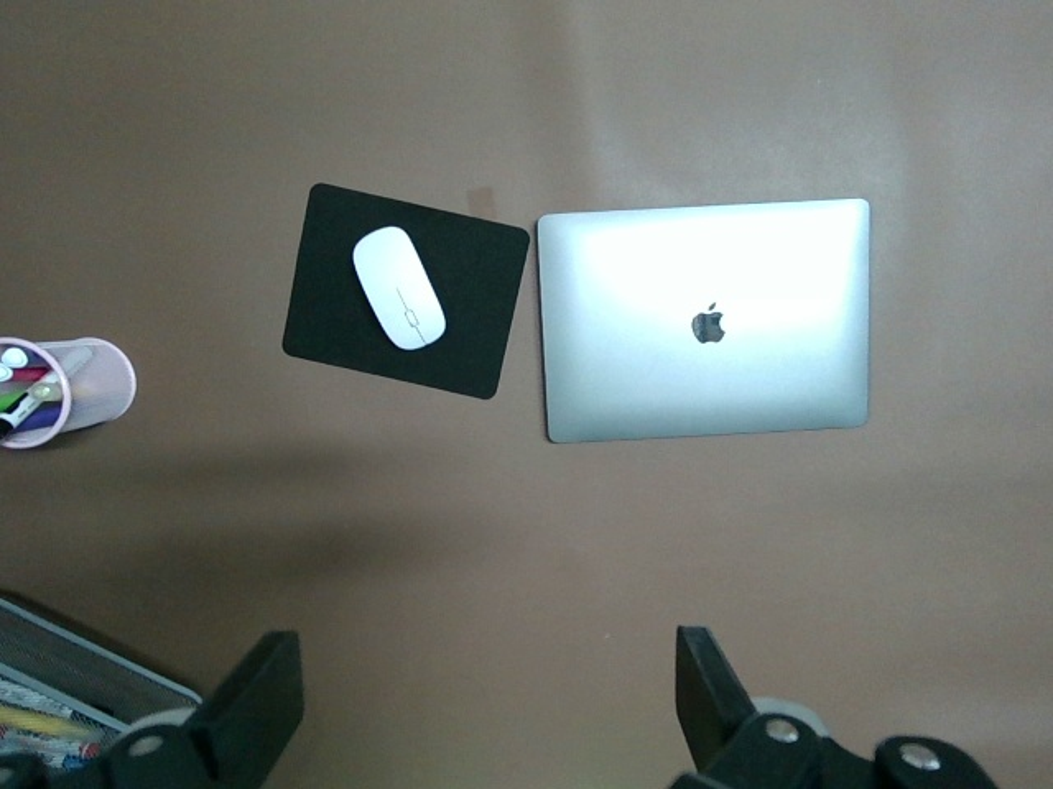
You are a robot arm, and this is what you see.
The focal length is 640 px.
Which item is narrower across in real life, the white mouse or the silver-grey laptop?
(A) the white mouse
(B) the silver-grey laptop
(A) the white mouse
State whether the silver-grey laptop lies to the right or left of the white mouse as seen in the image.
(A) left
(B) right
(B) right
